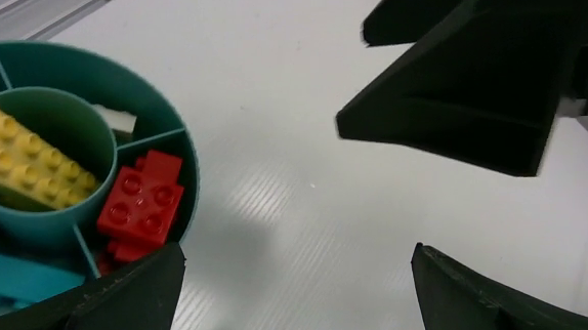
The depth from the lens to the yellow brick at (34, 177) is 18.5 cm.
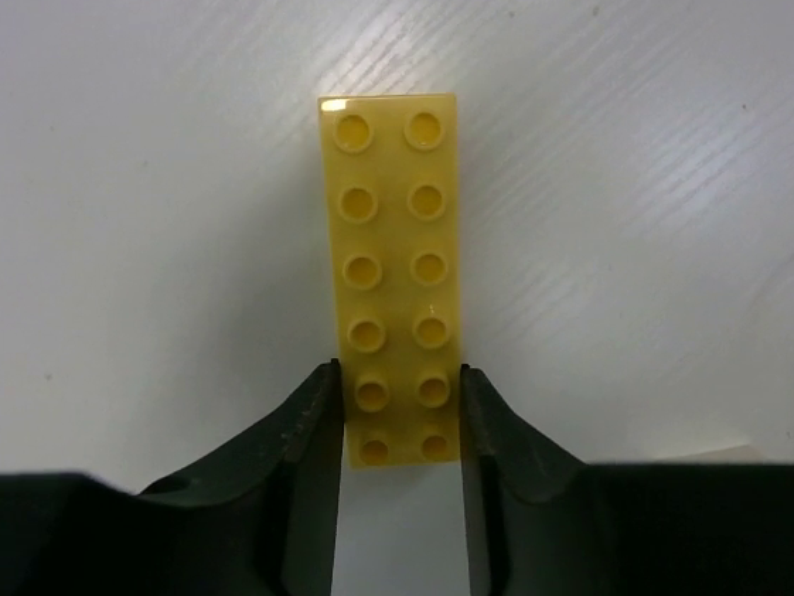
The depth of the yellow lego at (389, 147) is 12.5 cm.
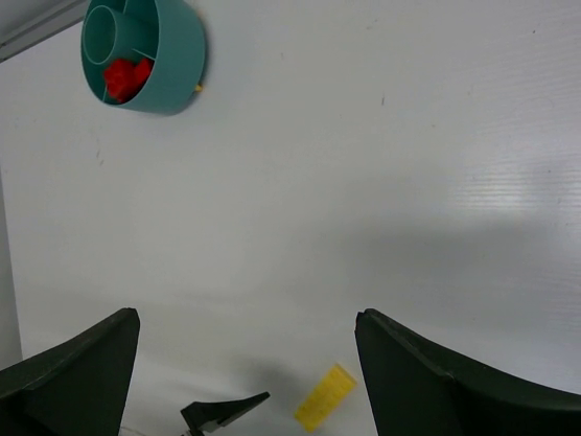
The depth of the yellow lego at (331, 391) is 48.3 cm.
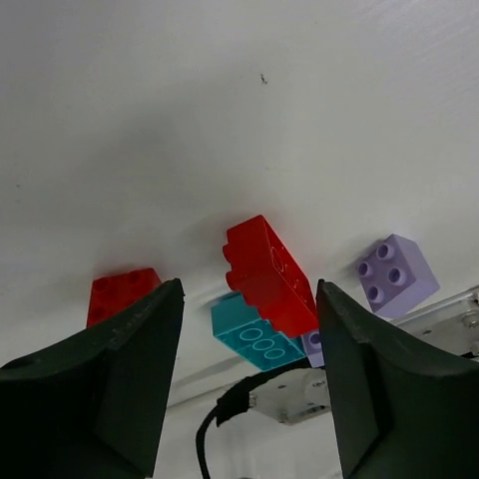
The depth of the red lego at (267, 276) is 16.9 cm.
